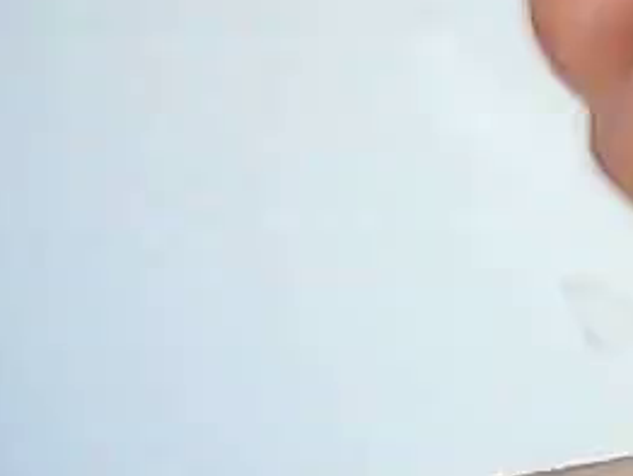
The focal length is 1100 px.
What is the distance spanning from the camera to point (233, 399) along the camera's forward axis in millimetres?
278

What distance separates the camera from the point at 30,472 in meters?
0.27

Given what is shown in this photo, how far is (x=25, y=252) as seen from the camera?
0.921ft

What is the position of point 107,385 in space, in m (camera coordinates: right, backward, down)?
(-0.049, -0.275, 0.035)

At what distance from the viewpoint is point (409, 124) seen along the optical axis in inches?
10.75

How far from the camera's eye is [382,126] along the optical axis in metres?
0.28

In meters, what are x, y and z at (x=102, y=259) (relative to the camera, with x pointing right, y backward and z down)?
(-0.052, -0.284, 0.005)

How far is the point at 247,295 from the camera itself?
0.931 ft

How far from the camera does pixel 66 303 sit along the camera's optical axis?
0.28m

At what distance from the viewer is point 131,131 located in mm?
289

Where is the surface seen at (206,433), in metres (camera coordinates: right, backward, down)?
(-0.026, -0.275, 0.047)

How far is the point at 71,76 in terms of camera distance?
0.29m

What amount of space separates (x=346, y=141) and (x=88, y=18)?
2.87 inches
